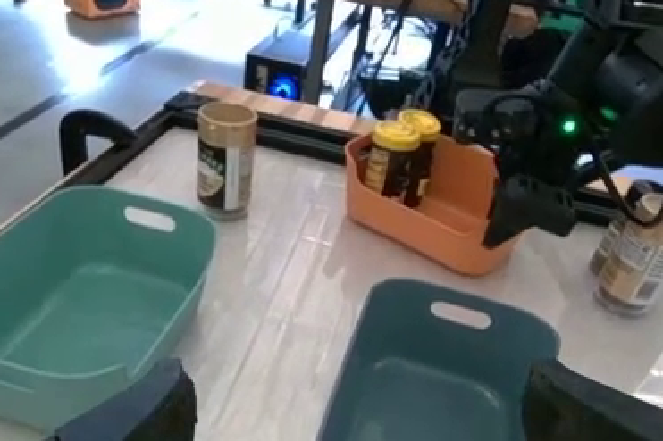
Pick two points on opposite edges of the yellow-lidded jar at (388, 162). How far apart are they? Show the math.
True span ≈ 7.7 cm
Opposite edges: (379, 192), (401, 124)
Apparent span = √((401 − 379)² + (192 − 124)²) = 71 px
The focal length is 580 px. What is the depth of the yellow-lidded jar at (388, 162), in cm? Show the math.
Distance from the camera = focal length × true span / apparent span = 580 × 7.7 / 71 = 62.9 cm
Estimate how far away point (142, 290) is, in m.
0.52
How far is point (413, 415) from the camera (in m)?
0.44
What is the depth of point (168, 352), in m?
0.45
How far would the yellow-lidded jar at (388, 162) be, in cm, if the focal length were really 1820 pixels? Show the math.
Distance from the camera = focal length × true span / apparent span = 1820 × 7.7 / 71 = 197.4 cm
